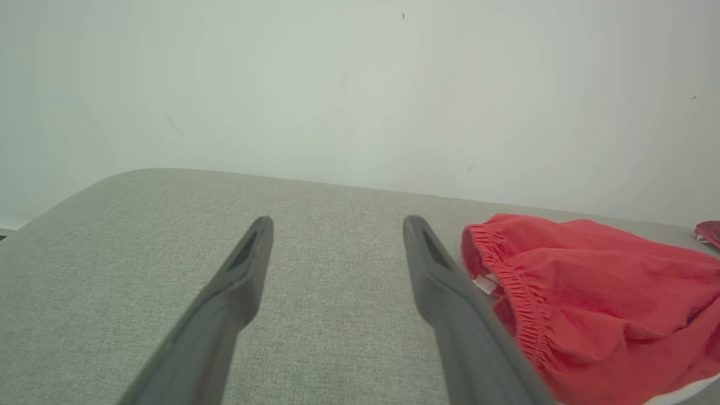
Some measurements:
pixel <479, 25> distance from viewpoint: 571 millimetres.
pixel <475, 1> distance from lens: 556 millimetres.
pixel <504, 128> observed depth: 643 millimetres.
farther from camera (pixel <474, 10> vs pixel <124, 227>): Pixel <474, 10>.
